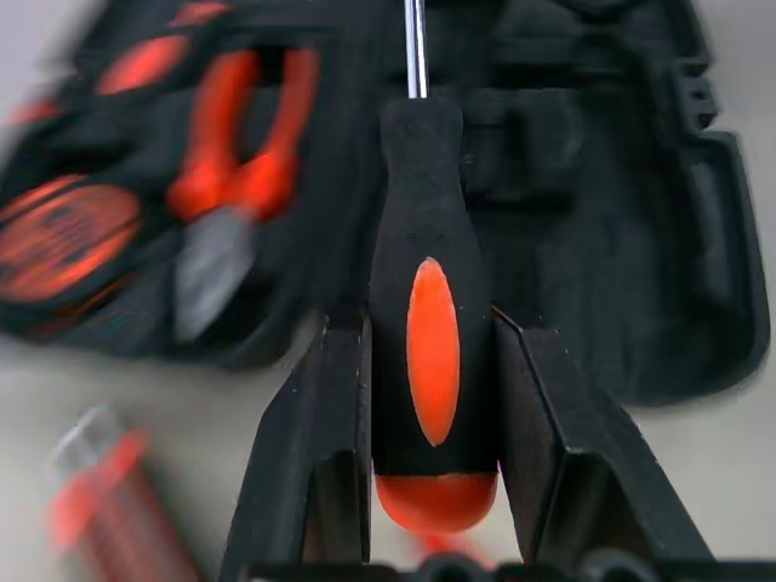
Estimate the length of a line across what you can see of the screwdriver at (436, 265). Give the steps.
True span ≈ 2.0 cm
Opposite edges: (372, 268), (483, 264)
Span in the image = sqrt((483 - 372)^2 + (268 - 264)^2) = 111 px
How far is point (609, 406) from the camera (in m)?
0.062
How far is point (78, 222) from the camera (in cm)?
18.8
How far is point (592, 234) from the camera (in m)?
0.184
